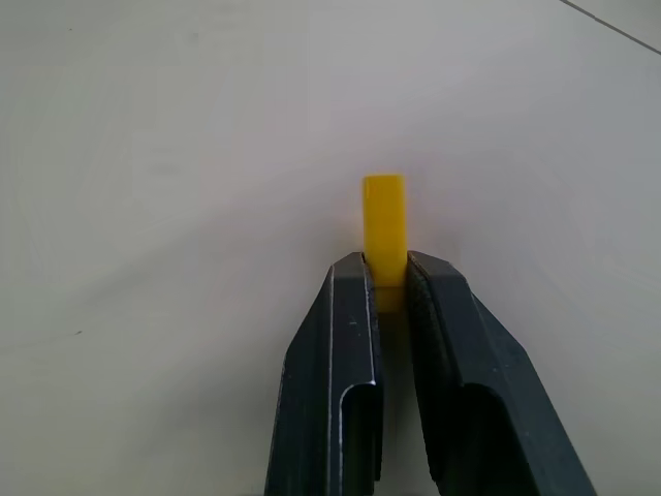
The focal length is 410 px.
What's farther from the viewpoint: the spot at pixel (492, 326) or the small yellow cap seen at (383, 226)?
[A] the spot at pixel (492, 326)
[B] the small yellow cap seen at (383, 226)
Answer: B
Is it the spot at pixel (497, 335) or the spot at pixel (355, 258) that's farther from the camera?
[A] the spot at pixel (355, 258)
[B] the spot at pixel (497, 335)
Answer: A
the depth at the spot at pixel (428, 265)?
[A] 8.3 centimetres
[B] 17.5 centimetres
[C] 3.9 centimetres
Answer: A
